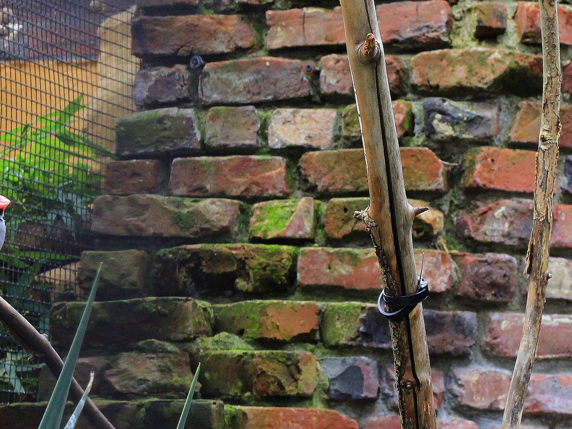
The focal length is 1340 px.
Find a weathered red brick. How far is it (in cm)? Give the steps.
Pixel: (356, 171)
Edges: (299, 169), (445, 171)
Span in the image = sqrt((445 - 299)**2 + (171 - 169)**2) = 146 px
Real span ~ 17.7 cm
Depth = focal length * real span / span in the image = 1340 * 17.7 / 146 = 162.5 cm
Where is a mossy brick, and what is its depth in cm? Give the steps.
Pixel: (133, 320)
Edges: (51, 323), (211, 318)
Span in the image = sqrt((211 - 51)**2 + (323 - 318)**2) = 160 px
Real span ~ 20.1 cm
Depth = focal length * real span / span in the image = 1340 * 20.1 / 160 = 168.3 cm
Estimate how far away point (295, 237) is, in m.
1.638
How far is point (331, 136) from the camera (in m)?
1.650
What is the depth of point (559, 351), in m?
1.583
